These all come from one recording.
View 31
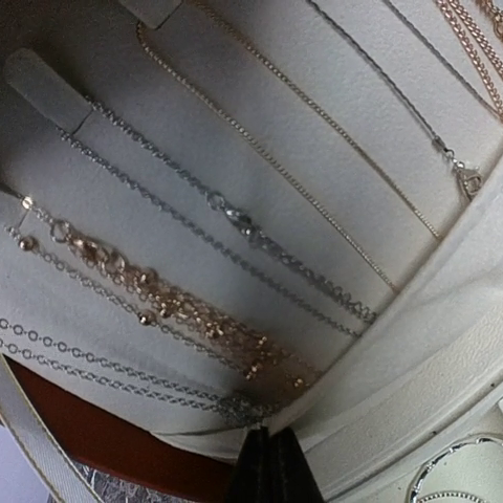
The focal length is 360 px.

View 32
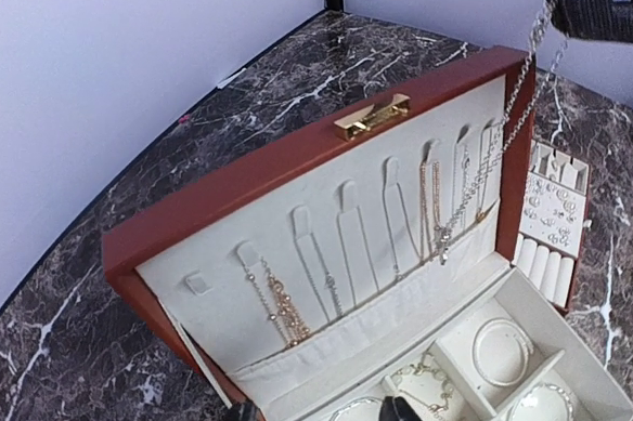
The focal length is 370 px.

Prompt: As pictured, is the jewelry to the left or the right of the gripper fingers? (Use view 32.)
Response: Right.

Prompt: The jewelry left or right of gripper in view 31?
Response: Right.

